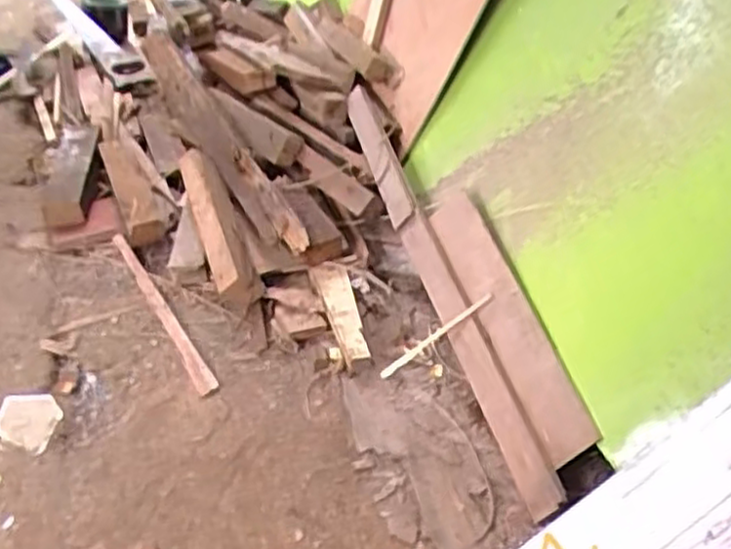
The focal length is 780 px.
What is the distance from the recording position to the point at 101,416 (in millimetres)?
1003

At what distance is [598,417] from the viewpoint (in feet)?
2.97

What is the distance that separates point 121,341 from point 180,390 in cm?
13.7

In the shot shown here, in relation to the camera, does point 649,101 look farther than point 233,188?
No

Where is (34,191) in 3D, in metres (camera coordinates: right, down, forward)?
(-0.568, -0.142, 1.334)

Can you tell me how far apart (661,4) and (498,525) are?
0.75 m

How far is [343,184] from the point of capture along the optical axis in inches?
50.55

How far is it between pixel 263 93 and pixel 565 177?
628 millimetres

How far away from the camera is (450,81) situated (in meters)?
1.41

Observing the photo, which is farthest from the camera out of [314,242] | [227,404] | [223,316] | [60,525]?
[314,242]

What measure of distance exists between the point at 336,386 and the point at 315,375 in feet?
0.11

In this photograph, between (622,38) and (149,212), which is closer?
(622,38)

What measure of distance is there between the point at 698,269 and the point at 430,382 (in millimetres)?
377

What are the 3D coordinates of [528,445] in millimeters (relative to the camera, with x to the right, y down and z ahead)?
(198, 208, 941)

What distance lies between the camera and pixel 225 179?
1.24 meters

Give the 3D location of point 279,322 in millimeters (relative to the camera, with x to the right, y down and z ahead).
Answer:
(-125, 70, 1132)

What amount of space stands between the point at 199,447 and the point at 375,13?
1.36 metres

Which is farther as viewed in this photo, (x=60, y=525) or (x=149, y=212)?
(x=149, y=212)

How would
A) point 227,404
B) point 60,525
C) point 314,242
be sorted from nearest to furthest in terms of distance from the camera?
point 60,525
point 227,404
point 314,242

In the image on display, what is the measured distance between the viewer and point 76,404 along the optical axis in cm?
101.6

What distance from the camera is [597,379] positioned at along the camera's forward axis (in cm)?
92.2

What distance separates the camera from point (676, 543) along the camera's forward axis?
0.76m

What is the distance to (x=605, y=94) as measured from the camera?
110.5 centimetres
